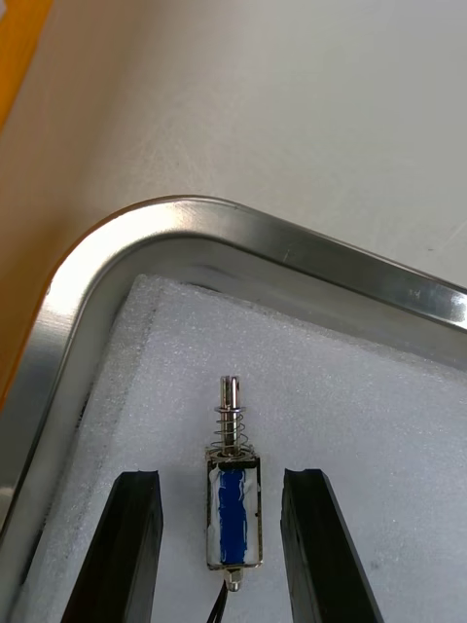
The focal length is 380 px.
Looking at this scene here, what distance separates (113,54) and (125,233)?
3.02 inches

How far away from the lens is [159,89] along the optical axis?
133 mm

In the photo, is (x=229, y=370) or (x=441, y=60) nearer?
(x=229, y=370)

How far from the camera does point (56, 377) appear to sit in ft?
0.316

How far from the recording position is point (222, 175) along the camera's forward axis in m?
0.134

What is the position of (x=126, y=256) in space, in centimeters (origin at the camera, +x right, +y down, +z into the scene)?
(-2.6, -1.2, 10.1)

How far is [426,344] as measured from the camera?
124 millimetres

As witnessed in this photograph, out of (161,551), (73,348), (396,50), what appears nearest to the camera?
(73,348)

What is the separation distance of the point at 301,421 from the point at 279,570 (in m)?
0.049

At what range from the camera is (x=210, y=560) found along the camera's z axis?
11.0 centimetres

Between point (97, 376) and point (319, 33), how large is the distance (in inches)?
5.77

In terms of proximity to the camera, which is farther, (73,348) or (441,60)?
(441,60)

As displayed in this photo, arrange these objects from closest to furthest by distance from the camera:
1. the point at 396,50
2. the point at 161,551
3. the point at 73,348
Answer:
the point at 73,348, the point at 161,551, the point at 396,50

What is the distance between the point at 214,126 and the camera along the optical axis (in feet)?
0.442

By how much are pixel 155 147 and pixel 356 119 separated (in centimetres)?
7.5

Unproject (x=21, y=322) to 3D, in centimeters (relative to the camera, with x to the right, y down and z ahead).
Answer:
(-6.6, 0.7, 12.3)

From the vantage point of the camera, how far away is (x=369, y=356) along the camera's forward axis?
5.22 inches

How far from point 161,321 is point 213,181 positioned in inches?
2.05

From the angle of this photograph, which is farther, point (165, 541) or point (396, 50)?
point (396, 50)

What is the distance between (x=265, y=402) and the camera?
12.7 cm

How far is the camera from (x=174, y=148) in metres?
0.133

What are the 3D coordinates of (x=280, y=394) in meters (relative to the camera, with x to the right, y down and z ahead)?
(0.019, 0.031, 0.128)

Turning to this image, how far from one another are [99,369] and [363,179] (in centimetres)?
11.4
